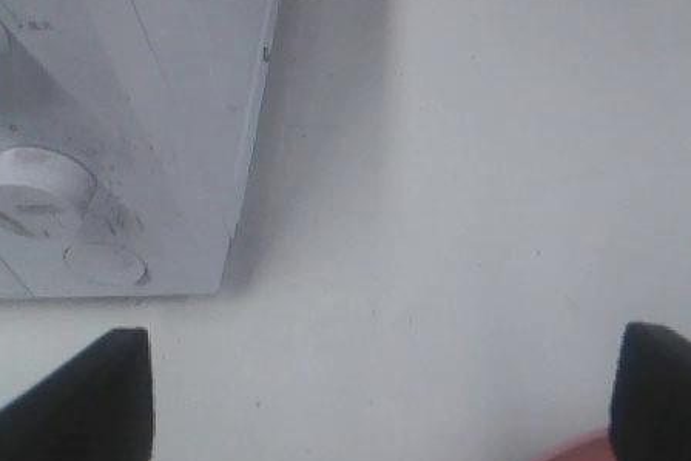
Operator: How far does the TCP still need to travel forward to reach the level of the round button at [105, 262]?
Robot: About 218 mm
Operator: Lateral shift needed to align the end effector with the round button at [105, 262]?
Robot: Left: 122 mm
